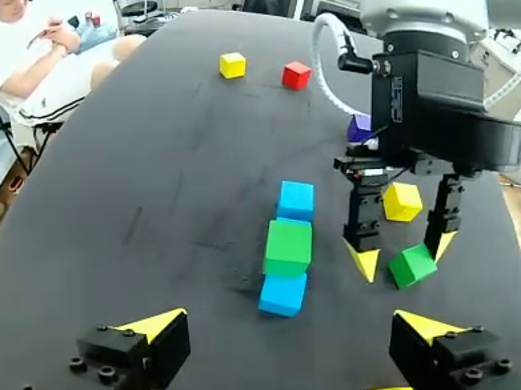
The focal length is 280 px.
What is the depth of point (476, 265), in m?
0.281
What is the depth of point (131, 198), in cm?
25.2
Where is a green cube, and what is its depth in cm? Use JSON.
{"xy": [289, 238], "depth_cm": 19.4}
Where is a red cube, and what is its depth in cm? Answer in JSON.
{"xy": [295, 79], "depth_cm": 38.5}
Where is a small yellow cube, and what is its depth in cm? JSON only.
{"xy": [232, 63], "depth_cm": 37.0}
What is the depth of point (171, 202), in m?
0.258
